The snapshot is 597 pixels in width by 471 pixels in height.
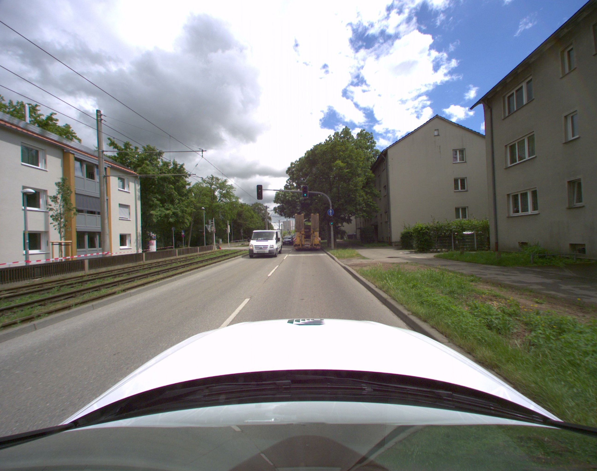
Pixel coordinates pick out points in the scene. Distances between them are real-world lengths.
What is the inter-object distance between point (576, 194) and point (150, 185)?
1282 inches

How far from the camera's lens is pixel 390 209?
22.0 meters

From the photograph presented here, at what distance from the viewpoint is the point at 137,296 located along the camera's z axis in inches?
233

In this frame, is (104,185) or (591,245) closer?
(591,245)

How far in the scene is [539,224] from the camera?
33.8 ft

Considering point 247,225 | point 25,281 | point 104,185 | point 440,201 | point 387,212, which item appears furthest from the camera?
point 247,225

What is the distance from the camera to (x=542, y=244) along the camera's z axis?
10146mm

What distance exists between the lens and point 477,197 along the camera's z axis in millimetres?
21054

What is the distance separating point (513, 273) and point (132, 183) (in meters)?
28.1

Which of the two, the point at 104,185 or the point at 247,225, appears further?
the point at 247,225

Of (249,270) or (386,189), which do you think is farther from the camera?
(386,189)

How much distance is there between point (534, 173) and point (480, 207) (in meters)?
12.1

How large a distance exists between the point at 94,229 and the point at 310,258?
1669cm

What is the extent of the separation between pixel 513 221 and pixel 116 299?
1692 cm

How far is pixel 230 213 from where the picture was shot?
4682cm

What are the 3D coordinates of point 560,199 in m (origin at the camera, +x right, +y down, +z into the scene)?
(10.74, -1.43, 9.32)

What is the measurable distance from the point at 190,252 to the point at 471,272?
2188 cm

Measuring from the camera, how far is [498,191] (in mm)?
12600

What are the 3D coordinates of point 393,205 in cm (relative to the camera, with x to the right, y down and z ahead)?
(897, -281, 2192)

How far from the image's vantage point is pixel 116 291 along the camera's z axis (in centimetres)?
649

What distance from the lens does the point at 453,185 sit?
21.3m

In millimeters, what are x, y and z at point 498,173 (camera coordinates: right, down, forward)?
(11021, -3377, 12577)

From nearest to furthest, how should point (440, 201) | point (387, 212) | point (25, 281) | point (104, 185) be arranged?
point (25, 281), point (104, 185), point (440, 201), point (387, 212)
